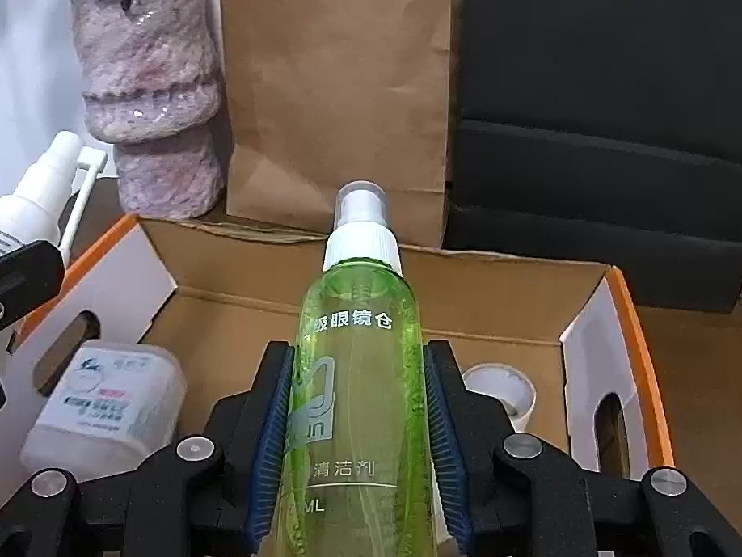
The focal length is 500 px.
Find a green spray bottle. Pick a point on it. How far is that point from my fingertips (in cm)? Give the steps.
Where the fingertips would meet: at (362, 360), depth ≈ 12.9 cm
Green spray bottle: at (356, 428), depth ≈ 8.9 cm
Ahead = object depth - fingertip depth = 8.9 - 12.9 = -4.0 cm
Right of the fingertips ≈ -0.1 cm
Down from the fingertips ≈ 0.2 cm
Distance = √(ahead² + right² + down²) = √((-4.0)² + (-0.1)² + 0.2²) = 4.0 cm
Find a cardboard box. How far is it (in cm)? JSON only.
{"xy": [575, 289], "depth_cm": 28.1}
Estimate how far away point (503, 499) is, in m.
0.068
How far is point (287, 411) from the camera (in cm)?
9.9
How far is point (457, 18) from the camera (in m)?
0.344
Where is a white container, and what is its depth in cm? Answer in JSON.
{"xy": [107, 403], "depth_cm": 19.9}
